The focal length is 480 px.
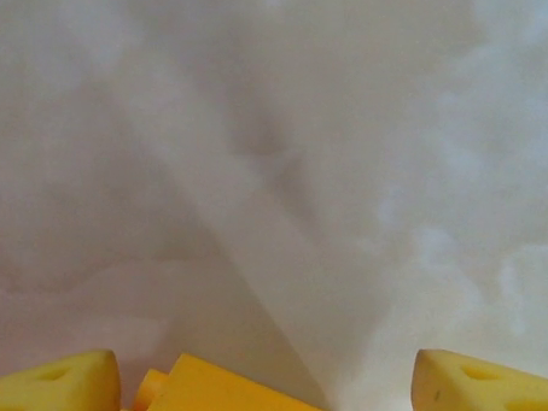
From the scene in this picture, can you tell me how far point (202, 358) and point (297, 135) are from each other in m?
0.05

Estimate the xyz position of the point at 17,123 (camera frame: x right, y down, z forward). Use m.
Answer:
(-0.056, -0.018, 0.102)

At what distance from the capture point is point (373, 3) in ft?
0.31

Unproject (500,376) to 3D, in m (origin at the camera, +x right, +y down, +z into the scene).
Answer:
(0.037, 0.028, 0.078)

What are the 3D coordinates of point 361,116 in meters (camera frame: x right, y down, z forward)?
(0.018, -0.018, 0.098)

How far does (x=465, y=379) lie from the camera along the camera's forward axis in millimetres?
77

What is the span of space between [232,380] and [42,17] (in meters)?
0.09

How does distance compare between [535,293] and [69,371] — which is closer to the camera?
[69,371]

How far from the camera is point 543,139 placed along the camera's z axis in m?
0.10

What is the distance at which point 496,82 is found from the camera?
9.5cm

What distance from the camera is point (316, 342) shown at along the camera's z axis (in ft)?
0.34

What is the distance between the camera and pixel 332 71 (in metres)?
0.10

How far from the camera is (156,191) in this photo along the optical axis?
10.2 centimetres

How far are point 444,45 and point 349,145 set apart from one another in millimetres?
27

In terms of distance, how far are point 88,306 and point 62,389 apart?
35 millimetres

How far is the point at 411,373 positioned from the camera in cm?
10.4

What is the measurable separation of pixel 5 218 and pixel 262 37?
70 mm

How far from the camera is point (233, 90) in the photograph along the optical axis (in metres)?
0.10

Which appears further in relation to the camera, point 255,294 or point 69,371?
point 255,294

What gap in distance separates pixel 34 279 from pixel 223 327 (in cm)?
4.4
